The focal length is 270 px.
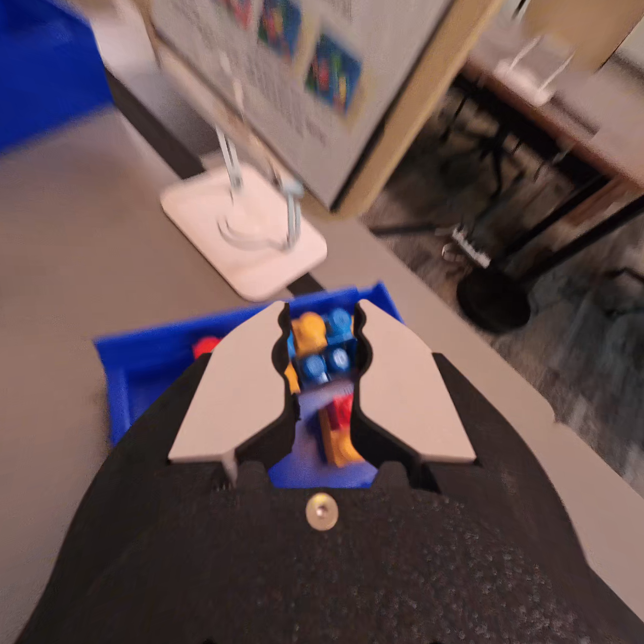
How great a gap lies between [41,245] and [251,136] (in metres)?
0.310

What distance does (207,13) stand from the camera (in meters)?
0.239

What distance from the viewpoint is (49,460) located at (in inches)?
10.23

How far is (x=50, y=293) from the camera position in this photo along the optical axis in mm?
321

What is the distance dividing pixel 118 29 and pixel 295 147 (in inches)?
26.13

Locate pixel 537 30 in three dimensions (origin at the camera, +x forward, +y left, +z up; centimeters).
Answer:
(100.4, -80.1, 108.3)

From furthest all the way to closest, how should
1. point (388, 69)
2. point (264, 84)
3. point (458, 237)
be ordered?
point (458, 237)
point (264, 84)
point (388, 69)

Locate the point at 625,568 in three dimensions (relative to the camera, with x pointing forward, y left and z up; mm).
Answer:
(353, -396, -322)

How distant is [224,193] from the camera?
43.7 cm

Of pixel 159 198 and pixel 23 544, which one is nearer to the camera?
pixel 23 544

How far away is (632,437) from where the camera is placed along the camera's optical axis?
51.76 inches

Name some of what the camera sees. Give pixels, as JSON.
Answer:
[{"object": "red block", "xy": [343, 413]}]

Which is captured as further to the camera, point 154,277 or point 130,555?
point 154,277

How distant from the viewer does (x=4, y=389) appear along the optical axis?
0.899ft

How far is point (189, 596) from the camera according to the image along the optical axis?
4.0cm

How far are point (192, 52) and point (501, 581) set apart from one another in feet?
1.332

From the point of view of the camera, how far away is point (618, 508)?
0.386 meters

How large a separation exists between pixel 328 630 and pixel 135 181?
53.7cm
